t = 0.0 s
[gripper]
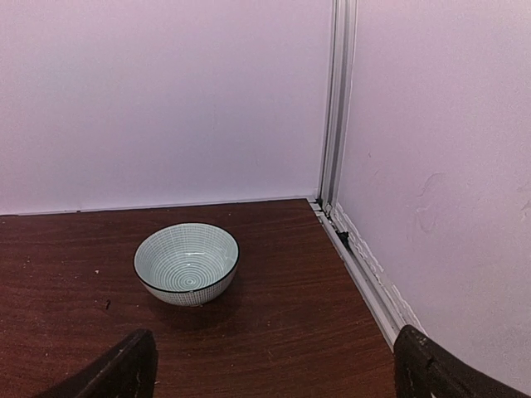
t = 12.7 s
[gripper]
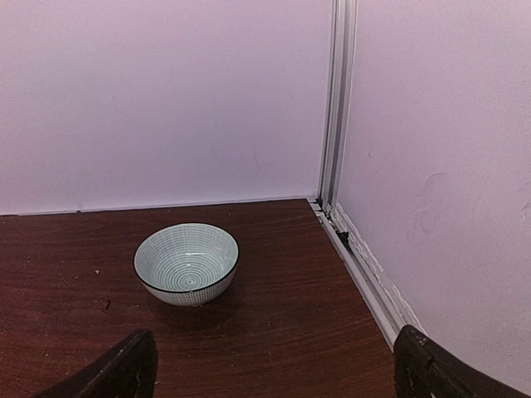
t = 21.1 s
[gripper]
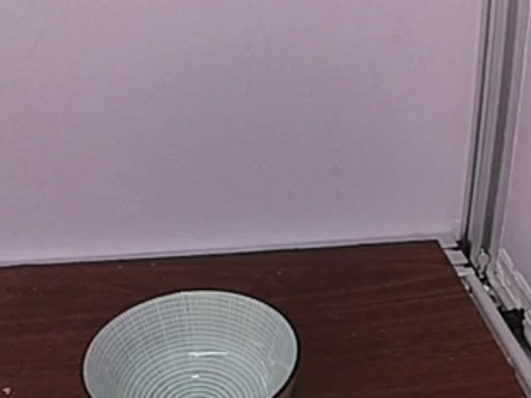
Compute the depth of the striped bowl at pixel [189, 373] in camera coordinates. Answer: about 0.316 m
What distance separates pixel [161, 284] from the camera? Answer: about 0.456 m
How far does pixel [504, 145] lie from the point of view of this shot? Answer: about 0.447 m
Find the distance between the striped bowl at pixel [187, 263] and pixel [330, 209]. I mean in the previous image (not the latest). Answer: about 0.271 m
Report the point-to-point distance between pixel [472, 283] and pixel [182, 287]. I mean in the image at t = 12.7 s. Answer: about 0.300 m
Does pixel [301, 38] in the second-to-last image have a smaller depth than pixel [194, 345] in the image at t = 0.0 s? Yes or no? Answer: no
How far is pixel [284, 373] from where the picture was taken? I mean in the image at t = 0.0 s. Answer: about 0.223 m
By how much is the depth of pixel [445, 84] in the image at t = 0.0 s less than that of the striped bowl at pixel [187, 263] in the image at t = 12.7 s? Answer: 0.082 m
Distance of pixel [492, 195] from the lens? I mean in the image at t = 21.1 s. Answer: about 0.466 m
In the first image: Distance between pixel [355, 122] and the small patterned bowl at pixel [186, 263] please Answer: about 0.308 m
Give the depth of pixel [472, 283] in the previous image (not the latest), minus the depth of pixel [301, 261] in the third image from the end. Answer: -0.153 m
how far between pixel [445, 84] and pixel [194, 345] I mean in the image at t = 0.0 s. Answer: about 0.357 m
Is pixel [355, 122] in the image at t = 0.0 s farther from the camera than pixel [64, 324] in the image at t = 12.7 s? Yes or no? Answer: yes
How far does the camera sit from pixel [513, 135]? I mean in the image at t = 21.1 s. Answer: about 0.441 m
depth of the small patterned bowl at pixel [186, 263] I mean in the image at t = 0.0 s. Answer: about 0.307 m
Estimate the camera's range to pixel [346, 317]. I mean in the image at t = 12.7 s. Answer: about 0.281 m
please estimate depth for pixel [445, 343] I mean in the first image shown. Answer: about 0.236 m
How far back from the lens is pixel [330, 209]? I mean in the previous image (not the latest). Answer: about 0.482 m
